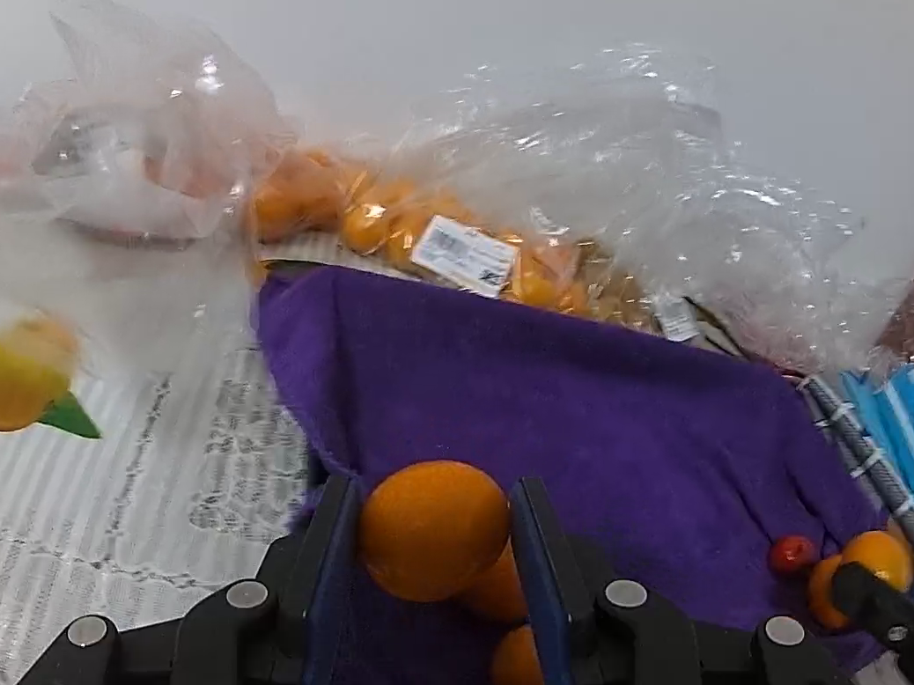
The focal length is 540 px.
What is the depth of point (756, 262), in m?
0.426
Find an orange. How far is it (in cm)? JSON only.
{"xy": [435, 523], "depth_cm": 10.6}
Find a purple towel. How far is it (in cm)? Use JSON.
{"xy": [680, 456], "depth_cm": 27.8}
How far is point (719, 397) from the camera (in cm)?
32.2
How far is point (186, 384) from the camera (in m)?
0.209
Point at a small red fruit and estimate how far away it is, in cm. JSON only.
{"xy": [792, 556], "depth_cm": 21.7}
